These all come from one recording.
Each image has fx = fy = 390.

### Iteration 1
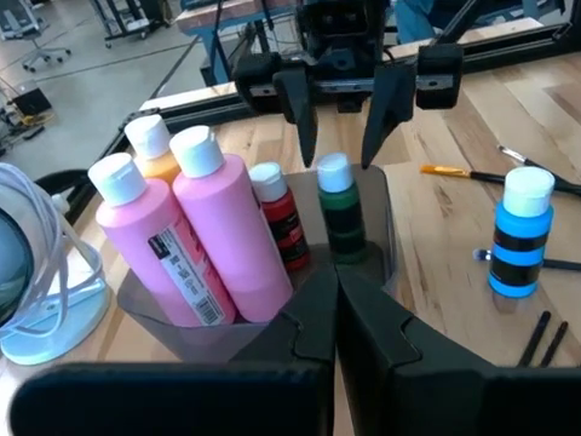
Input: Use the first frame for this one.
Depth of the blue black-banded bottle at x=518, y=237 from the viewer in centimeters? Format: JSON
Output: {"estimate_cm": 24.9}
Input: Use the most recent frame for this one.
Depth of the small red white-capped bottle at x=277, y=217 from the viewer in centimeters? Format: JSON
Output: {"estimate_cm": 32.0}

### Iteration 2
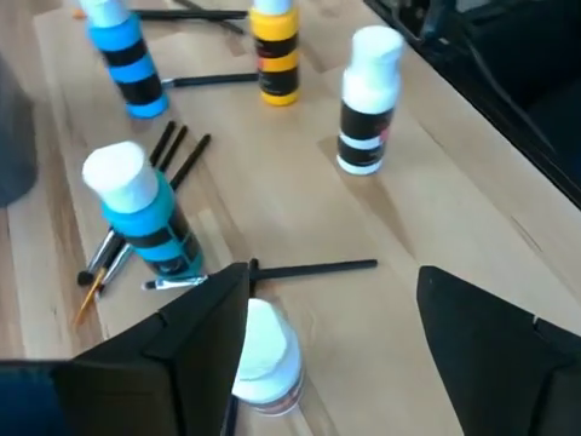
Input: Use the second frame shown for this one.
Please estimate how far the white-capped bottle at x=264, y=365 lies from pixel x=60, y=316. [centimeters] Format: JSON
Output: {"estimate_cm": 17.4}
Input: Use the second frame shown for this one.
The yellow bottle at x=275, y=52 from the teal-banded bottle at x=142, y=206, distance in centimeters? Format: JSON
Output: {"estimate_cm": 15.9}
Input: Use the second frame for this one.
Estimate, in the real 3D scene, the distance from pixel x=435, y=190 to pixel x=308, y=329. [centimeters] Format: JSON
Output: {"estimate_cm": 13.2}
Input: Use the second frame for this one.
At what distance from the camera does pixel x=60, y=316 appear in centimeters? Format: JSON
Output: {"estimate_cm": 23.8}
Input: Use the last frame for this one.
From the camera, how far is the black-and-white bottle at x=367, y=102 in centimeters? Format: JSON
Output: {"estimate_cm": 22.6}
